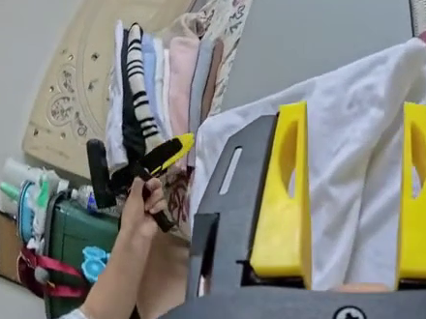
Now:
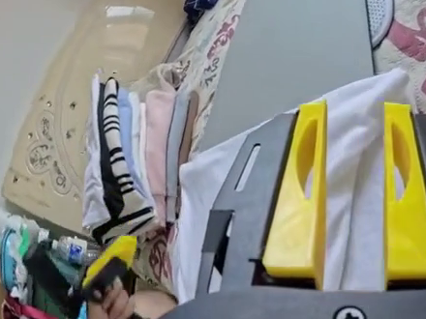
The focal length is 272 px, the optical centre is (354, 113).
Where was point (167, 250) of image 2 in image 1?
[187, 194]
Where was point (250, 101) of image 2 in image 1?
[278, 43]
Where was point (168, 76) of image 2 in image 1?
[192, 25]
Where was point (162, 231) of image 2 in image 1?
[182, 175]
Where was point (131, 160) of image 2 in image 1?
[154, 105]
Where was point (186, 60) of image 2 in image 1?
[210, 9]
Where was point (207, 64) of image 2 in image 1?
[232, 11]
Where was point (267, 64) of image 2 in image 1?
[297, 6]
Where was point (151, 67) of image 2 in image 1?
[175, 17]
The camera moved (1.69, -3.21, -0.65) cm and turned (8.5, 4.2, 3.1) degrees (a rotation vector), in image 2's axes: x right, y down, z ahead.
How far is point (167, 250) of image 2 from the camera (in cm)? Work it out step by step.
Same point in image 1: (187, 194)
Lens distortion: too large to triangulate
Depth: about 63.9 cm
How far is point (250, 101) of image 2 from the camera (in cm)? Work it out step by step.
Same point in image 1: (278, 43)
Lens distortion: too large to triangulate
Depth: about 61.2 cm
